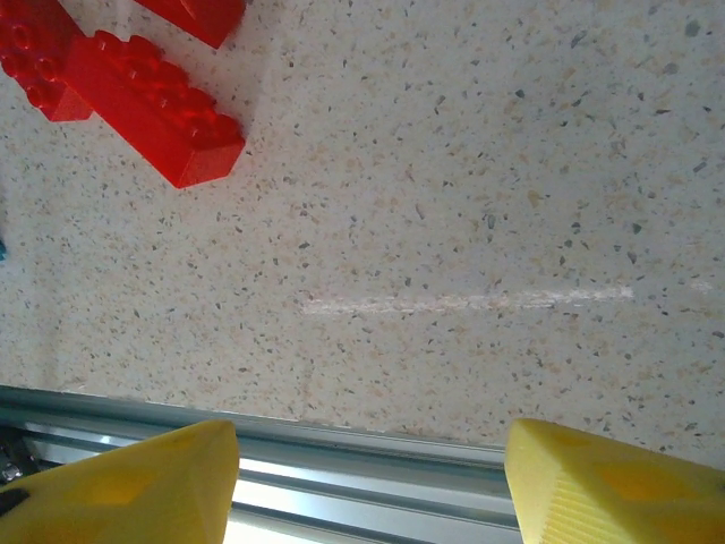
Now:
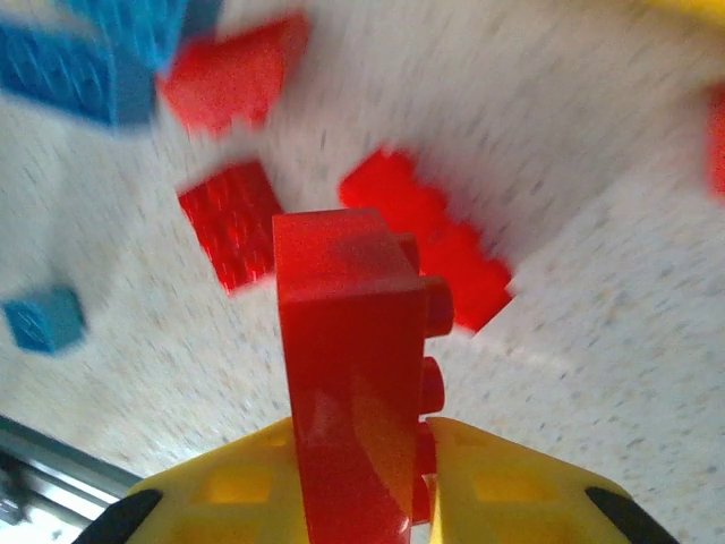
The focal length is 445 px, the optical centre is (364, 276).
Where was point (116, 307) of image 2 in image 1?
[15, 213]
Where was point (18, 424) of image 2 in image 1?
[3, 389]
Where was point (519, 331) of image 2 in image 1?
[288, 34]
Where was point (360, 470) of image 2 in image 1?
moved
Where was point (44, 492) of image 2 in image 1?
[44, 456]
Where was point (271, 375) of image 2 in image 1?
[138, 215]
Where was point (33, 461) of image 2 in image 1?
[26, 425]
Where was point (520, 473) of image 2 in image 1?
on the gripper
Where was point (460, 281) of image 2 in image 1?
out of view
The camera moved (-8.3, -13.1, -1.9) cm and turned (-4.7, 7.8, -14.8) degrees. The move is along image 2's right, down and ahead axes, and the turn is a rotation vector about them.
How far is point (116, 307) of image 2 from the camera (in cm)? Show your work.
Same point in image 1: (15, 213)
Lens distortion: small
Without the rotation = (15, 213) rotated by (4.7, -7.8, 14.8) degrees = (-67, 55)
Shift in y = 55 − 307 = -252 px
Pixels from centre = 55 − 276 = -221 px
Depth = (focal length × move down − pixels from centre × move ahead) ÷ shift = (445 × (-13.1) − (-221) × (-1.9)) ÷ (-252) = (-5829.5 − 419.9) ÷ (-252) = -6249.4 ÷ (-252) = 24.8 cm
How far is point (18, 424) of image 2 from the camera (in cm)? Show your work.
Same point in image 1: (3, 389)
Lens distortion: small
Without the rotation = (3, 389) rotated by (4.7, -7.8, 14.8) degrees = (-121, 248)
Shift in y = 248 − 424 = -176 px
Pixels from centre = 248 − 276 = -28 px
Depth = (focal length × move down − pixels from centre × move ahead) ÷ shift = (445 × (-13.1) − (-28) × (-1.9)) ÷ (-176) = (-5829.5 − 53.2) ÷ (-176) = -5882.7 ÷ (-176) = 33.4 cm
